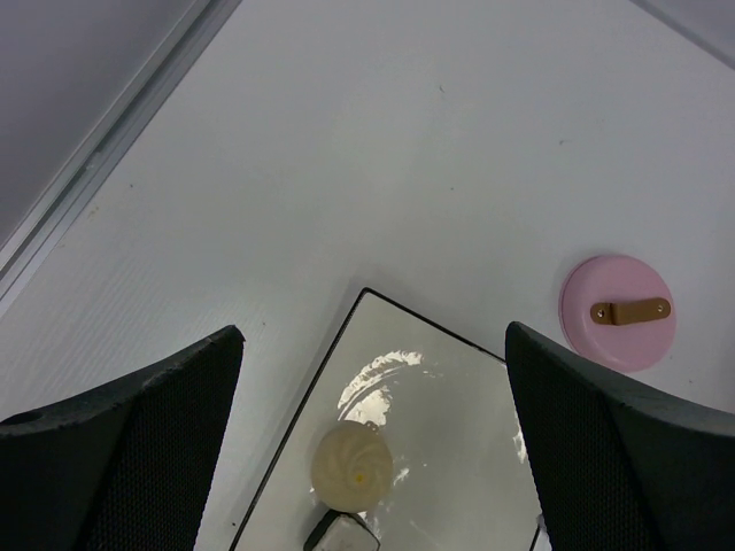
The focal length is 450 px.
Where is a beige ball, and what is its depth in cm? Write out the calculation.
Location: (353, 459)
Edges: (351, 421), (351, 512)
Size in pixels = 512 - 421 = 91 px
Physical size ≈ 6.2 cm
Depth = focal length · physical size / size in pixels = 450 · 6.2 / 91 = 30.7 cm
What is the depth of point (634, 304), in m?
0.391
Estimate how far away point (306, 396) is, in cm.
34.1
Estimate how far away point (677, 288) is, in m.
0.437
